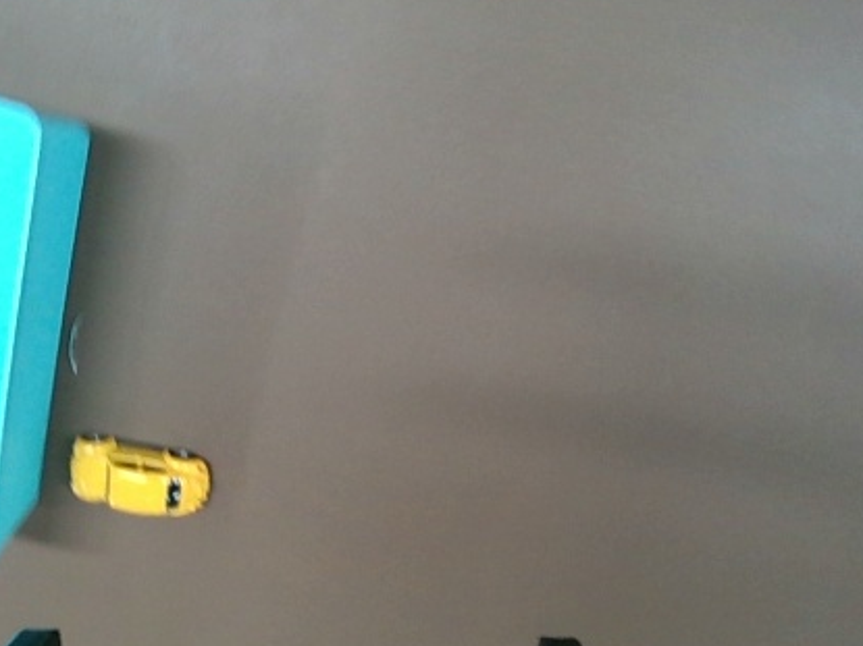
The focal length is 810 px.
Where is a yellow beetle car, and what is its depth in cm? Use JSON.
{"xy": [144, 480], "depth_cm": 59.6}
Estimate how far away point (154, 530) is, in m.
0.646
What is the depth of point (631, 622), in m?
0.639
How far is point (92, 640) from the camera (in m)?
0.681
